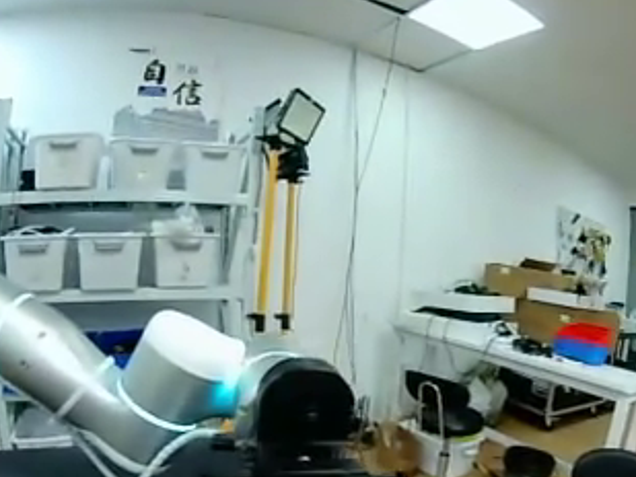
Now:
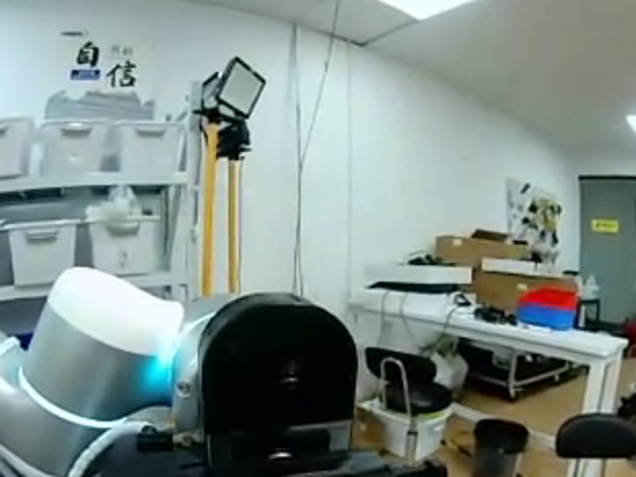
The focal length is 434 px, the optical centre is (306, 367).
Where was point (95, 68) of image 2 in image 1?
[162, 86]
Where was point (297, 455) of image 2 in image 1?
[314, 459]
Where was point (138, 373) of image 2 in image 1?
[209, 392]
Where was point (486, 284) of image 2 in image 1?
[530, 313]
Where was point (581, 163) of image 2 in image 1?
[633, 194]
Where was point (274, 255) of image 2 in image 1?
[327, 275]
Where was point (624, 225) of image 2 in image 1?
out of view
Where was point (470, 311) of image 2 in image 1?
[509, 341]
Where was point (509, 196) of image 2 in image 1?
[559, 225]
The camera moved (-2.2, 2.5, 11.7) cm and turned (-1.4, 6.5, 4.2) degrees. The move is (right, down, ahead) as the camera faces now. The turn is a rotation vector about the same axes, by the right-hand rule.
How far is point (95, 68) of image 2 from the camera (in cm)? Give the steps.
Same point in image 1: (162, 86)
Lens distortion: too large to triangulate
Depth ≈ 156.4 cm
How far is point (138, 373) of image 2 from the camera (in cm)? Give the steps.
Same point in image 1: (209, 392)
Lens distortion: too large to triangulate
Depth ≈ 28.2 cm
